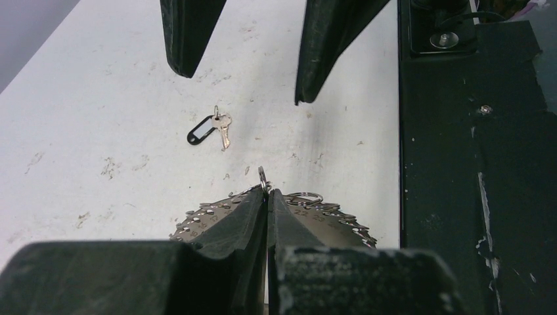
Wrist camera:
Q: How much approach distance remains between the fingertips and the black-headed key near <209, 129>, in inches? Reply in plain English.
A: About 6.8in along the axis.
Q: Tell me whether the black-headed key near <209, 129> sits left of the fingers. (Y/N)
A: Y.
